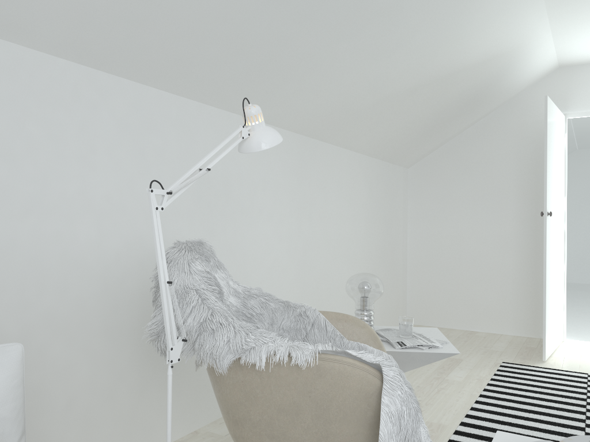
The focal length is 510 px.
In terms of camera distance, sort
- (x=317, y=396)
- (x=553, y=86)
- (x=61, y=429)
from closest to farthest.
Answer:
(x=317, y=396), (x=61, y=429), (x=553, y=86)

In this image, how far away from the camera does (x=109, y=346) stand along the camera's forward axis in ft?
6.79

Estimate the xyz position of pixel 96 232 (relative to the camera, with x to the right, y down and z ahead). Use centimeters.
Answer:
(-78, 5, 201)

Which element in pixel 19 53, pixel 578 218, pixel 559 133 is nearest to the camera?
pixel 19 53

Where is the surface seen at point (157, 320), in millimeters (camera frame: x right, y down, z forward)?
(-409, 298, 1521)

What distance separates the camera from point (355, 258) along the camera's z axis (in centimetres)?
420

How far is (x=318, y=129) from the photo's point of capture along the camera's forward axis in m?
3.46

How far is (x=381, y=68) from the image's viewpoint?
310cm

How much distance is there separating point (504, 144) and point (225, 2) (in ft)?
12.0

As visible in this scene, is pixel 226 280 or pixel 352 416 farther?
pixel 226 280

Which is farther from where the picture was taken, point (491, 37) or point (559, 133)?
point (559, 133)

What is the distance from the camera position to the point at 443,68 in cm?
351

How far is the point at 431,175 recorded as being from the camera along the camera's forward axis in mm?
5233

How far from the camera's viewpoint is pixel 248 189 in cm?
289

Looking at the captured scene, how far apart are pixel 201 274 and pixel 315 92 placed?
5.63 feet

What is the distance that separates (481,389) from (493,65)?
2368mm

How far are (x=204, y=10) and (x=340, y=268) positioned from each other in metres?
2.40

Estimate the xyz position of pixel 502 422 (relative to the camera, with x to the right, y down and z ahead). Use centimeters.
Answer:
(108, 105, 267)

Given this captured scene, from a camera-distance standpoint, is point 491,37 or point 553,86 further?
point 553,86

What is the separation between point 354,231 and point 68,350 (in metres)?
2.65

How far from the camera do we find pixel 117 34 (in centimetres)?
190

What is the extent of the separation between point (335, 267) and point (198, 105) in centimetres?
181

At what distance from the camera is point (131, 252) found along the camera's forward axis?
2164 mm
